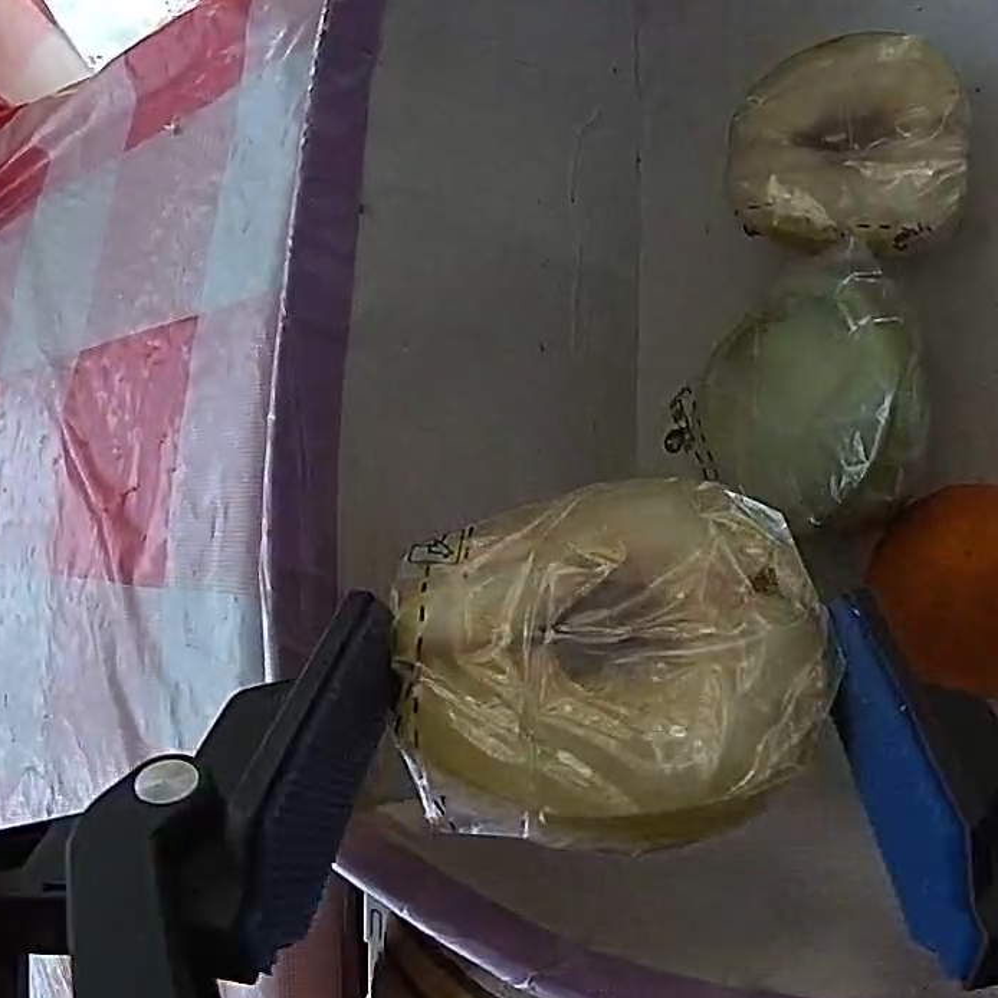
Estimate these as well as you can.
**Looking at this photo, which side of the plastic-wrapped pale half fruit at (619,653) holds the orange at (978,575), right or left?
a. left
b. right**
b

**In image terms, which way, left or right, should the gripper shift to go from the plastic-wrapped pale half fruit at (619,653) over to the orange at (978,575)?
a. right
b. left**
a

